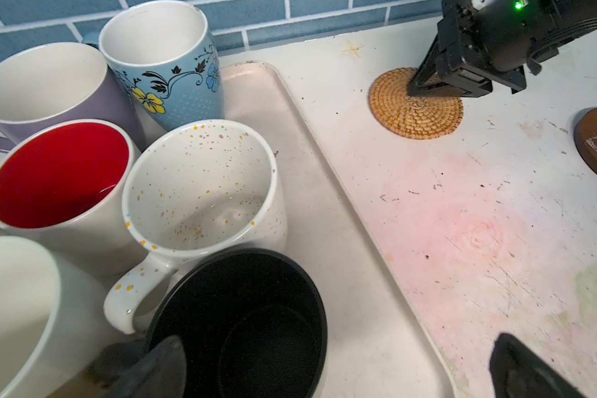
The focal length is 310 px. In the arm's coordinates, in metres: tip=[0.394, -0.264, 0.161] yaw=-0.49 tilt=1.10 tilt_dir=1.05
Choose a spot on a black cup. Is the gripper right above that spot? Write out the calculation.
Black cup: at (239, 322)
Spot straight below the gripper: (326, 369)
Offset right in the image ≈ -0.059 m
Offset up in the image ≈ 0.036 m
Image right, in the arm's axes = (cos(yaw), sin(yaw)) = (cos(-0.49), sin(-0.49)) = (0.882, -0.471)
Image up, in the arm's axes = (-sin(yaw), cos(yaw)) = (0.471, 0.882)
Move = offset right × image right + offset up × image up = -0.059 × (0.882, -0.471) + 0.036 × (0.471, 0.882) = (-0.035, 0.060) m
Target = tip + move = (0.394, -0.264) + (-0.035, 0.060) = (0.359, -0.204) m
Distance to move = √((-0.035)² + 0.060²) = 0.069 m
Lined up (within 0.02 m)? 0.069 ≥ 0.02, so no
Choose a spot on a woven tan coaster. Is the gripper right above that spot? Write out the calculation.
Woven tan coaster: at (409, 117)
Spot straight below the gripper: (326, 369)
Offset right in the image ≈ 0.095 m
Offset up in the image ≈ 0.231 m
Image right, in the arm's axes = (cos(yaw), sin(yaw)) = (cos(-0.49), sin(-0.49)) = (0.882, -0.471)
Image up, in the arm's axes = (-sin(yaw), cos(yaw)) = (0.471, 0.882)
Move = offset right × image right + offset up × image up = 0.095 × (0.882, -0.471) + 0.231 × (0.471, 0.882) = (0.193, 0.159) m
Target = tip + move = (0.394, -0.264) + (0.193, 0.159) = (0.587, -0.105) m
Distance to move = √(0.193² + 0.159²) = 0.250 m
Lined up (within 0.02 m)? 0.250 ≥ 0.02, so no
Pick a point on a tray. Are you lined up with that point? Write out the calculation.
Tray: at (337, 178)
Spot straight below the gripper: (326, 369)
Offset right in the image ≈ 0.014 m
Offset up in the image ≈ 0.157 m
Image right, in the arm's axes = (cos(yaw), sin(yaw)) = (cos(-0.49), sin(-0.49)) = (0.882, -0.471)
Image up, in the arm's axes = (-sin(yaw), cos(yaw)) = (0.471, 0.882)
Move = offset right × image right + offset up × image up = 0.014 × (0.882, -0.471) + 0.157 × (0.471, 0.882) = (0.086, 0.132) m
Target = tip + move = (0.394, -0.264) + (0.086, 0.132) = (0.480, -0.132) m
Distance to move = √(0.086² + 0.132²) = 0.158 m
Lined up (within 0.02 m)? 0.158 ≥ 0.02, so no
